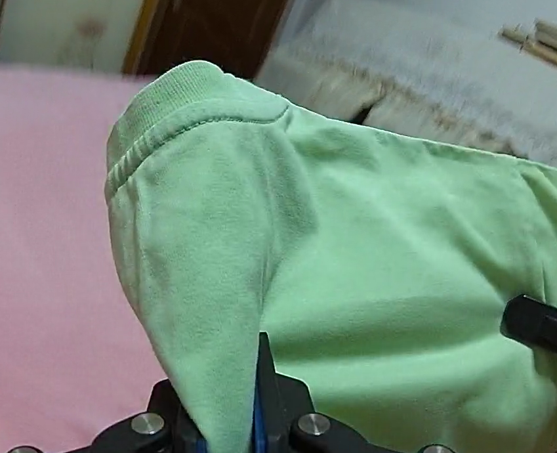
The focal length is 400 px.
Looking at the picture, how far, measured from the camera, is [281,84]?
1784mm

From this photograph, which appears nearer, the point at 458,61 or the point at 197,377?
the point at 197,377

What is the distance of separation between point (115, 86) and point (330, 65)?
0.884 metres

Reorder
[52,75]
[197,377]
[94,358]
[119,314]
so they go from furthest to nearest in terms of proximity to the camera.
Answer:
[52,75] > [119,314] > [94,358] > [197,377]

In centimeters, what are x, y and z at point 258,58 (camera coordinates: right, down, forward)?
(-11.9, -126.1, 286.4)

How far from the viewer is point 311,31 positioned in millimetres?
1834

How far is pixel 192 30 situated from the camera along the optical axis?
2.515 meters

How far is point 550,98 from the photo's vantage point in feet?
3.265

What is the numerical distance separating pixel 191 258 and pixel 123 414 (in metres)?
0.303

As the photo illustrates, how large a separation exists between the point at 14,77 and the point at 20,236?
2.770 ft

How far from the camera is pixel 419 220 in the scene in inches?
6.60

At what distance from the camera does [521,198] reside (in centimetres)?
18.2

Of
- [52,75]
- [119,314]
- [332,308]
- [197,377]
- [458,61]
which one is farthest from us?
[458,61]

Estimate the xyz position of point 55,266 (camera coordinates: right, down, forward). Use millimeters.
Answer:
(-273, 48, 445)

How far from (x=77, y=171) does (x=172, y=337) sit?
0.673 m

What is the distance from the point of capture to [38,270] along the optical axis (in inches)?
16.76

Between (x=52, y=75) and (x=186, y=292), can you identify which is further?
(x=52, y=75)

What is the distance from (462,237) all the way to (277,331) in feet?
0.320

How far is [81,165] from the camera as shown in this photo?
687mm

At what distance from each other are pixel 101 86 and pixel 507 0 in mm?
1571

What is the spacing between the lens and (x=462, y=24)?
4.773 feet

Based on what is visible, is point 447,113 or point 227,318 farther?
point 447,113

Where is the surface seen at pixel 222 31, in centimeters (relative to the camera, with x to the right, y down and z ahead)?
(-35.6, -138.5, 262.3)
